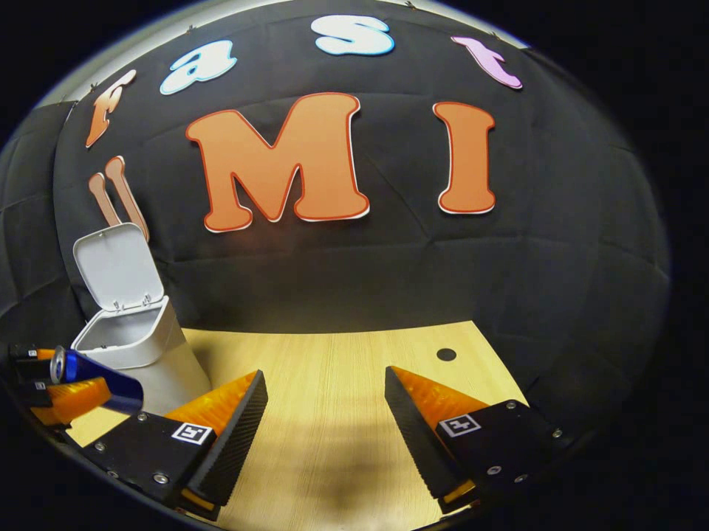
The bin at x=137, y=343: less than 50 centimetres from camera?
Yes.
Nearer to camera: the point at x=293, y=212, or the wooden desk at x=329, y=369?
The point at x=293, y=212.
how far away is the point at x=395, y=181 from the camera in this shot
45.9 centimetres.
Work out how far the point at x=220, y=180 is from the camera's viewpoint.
40.8 centimetres.
